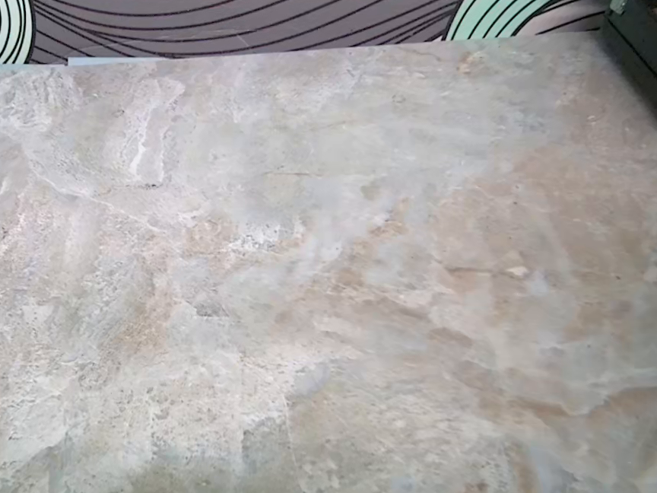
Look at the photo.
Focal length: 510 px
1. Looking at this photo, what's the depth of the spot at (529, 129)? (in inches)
About 13.2 inches
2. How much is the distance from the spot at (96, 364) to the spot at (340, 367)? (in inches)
About 4.0 inches
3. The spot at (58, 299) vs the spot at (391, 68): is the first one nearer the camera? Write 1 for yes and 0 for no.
1
